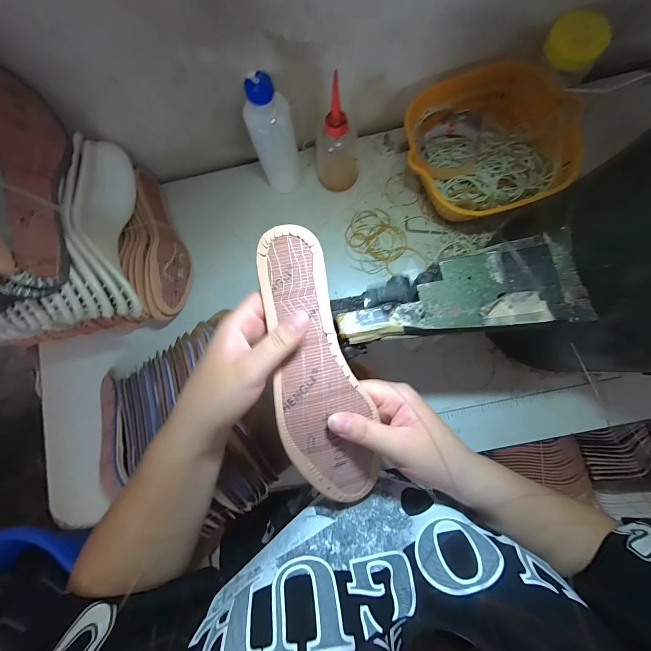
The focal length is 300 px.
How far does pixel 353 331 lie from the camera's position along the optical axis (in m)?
0.28

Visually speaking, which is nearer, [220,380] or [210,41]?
[220,380]

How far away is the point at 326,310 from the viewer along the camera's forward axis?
0.799ft

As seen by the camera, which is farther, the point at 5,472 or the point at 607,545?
the point at 5,472

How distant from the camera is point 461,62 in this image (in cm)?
40.1

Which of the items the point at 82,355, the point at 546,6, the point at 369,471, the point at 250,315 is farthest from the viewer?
the point at 82,355

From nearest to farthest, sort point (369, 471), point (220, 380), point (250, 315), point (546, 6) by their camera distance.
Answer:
point (220, 380)
point (250, 315)
point (369, 471)
point (546, 6)

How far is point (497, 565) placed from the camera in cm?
19.7

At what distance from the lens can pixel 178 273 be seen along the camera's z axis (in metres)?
0.45

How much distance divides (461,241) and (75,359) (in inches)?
25.32

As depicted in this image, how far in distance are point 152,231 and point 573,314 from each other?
0.52 metres

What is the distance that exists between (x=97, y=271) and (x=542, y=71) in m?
0.61

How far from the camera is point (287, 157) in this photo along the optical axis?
1.374 feet

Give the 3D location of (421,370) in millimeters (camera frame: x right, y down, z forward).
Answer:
(145, 68, 445)

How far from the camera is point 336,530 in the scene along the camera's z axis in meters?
0.26

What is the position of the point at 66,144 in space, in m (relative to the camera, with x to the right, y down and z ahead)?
(-0.279, -0.195, 0.319)

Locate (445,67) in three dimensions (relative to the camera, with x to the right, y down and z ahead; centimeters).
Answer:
(16.6, -35.5, 40.8)

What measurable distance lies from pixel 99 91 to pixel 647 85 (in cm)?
77.3

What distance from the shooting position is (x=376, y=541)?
25.1cm

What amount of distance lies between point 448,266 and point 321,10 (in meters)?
0.31

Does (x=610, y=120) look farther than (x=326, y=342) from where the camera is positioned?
Yes

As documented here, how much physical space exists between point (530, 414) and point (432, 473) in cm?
28.8

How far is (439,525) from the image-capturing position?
0.23m
